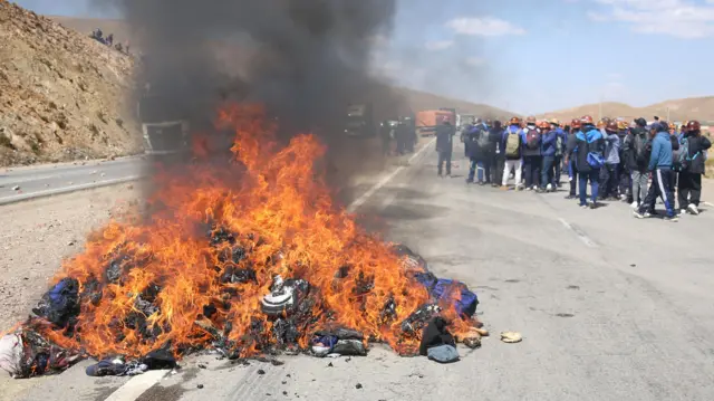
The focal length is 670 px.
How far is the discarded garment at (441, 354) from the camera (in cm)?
493.8
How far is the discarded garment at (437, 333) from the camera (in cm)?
509.4
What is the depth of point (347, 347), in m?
5.043
